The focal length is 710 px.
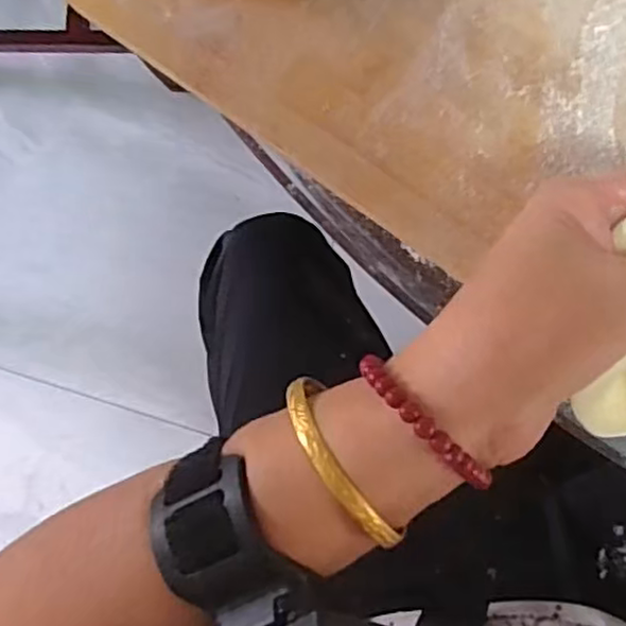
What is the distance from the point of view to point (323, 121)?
287 millimetres

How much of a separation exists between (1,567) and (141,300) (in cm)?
90.2

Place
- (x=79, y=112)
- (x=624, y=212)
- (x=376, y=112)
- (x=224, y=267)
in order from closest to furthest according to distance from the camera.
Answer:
1. (x=624, y=212)
2. (x=376, y=112)
3. (x=224, y=267)
4. (x=79, y=112)

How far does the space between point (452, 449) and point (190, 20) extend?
21.4 cm

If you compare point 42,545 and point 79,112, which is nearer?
point 42,545

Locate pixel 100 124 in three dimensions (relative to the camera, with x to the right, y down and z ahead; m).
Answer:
(-0.337, -0.307, 1.180)

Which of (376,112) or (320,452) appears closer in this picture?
(320,452)

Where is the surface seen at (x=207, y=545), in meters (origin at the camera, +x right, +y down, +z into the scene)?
(-0.030, 0.068, 0.214)

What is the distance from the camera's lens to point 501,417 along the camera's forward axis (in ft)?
0.619

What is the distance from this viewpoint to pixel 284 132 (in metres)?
0.289

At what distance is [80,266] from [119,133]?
22.2cm

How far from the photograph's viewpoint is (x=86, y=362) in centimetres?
115.2

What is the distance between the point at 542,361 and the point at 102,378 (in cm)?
104.4

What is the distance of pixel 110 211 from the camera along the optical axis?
113.5 centimetres

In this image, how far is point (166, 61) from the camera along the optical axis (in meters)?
0.300

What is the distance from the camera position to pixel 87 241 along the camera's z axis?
3.739 ft

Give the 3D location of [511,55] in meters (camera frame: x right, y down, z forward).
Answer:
(0.082, -0.106, 0.280)

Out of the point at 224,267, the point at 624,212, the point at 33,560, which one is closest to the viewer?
the point at 624,212

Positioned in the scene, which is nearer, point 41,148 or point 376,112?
point 376,112

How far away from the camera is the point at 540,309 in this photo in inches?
7.27

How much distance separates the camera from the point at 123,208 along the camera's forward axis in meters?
1.133

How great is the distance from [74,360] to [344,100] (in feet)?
3.141

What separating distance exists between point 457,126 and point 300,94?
6.5 cm
